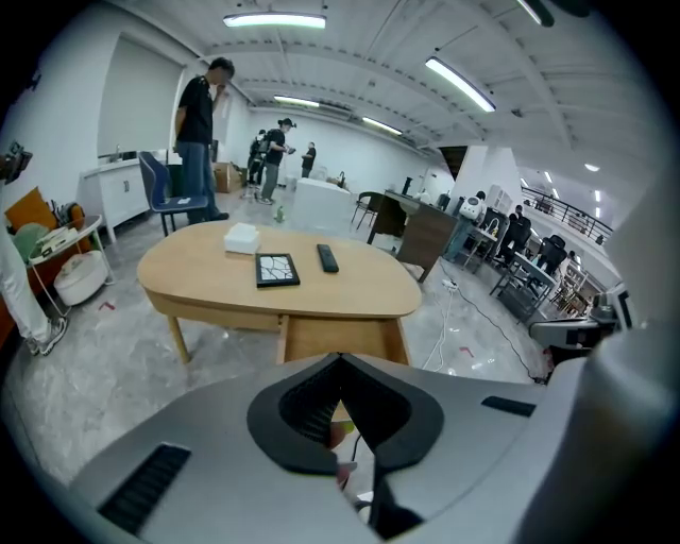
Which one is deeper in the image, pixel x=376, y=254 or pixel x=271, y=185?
pixel x=271, y=185
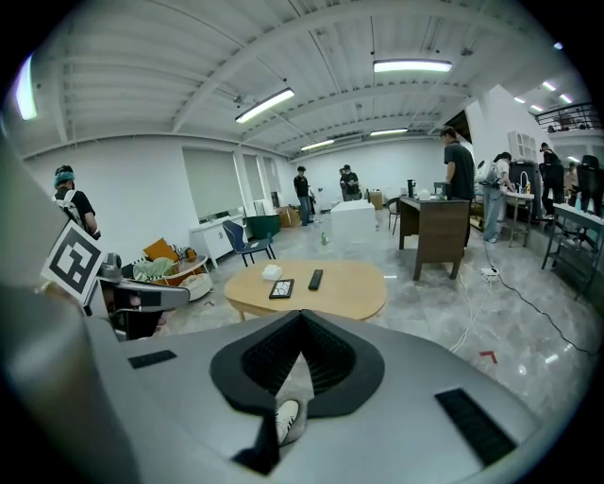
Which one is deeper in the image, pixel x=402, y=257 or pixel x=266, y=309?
pixel x=402, y=257
